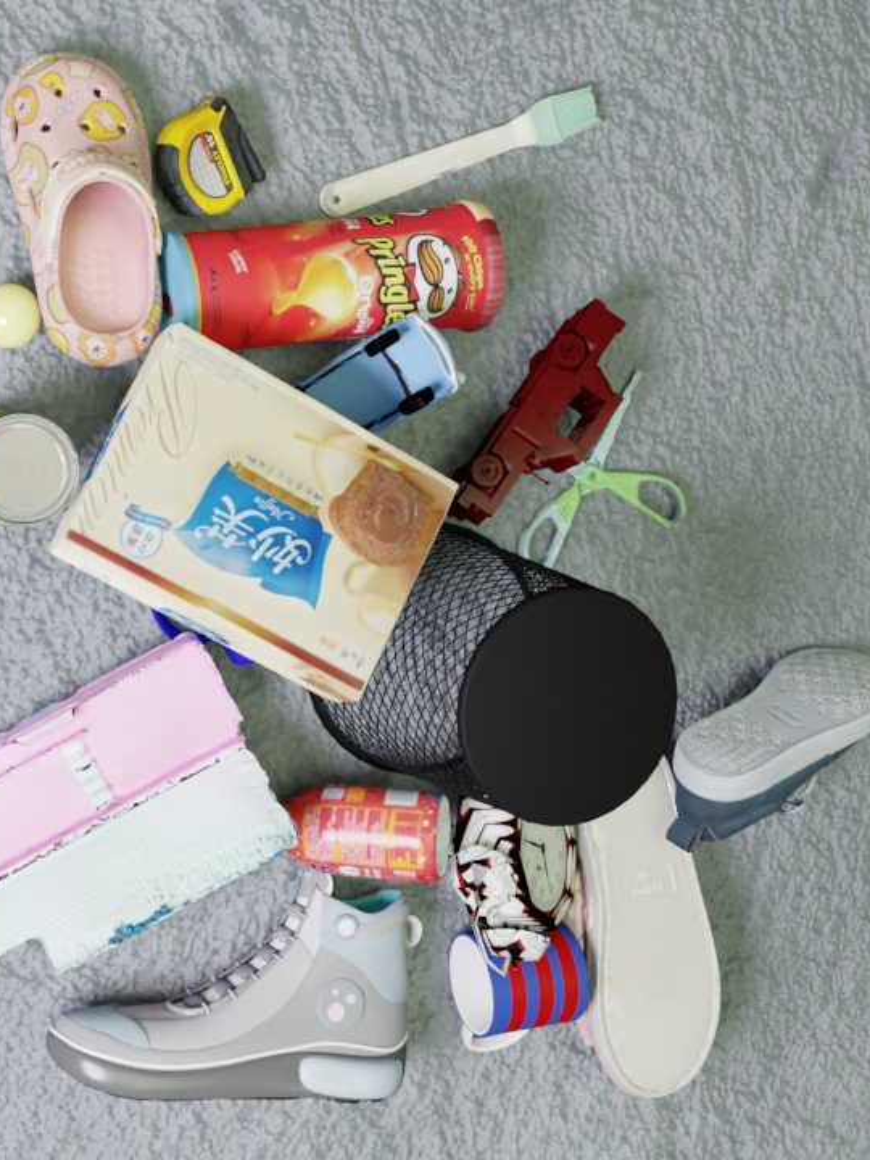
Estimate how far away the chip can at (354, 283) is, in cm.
96.3
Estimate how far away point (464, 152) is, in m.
1.013
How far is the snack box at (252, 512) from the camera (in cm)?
90.1
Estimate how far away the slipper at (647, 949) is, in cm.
111.3
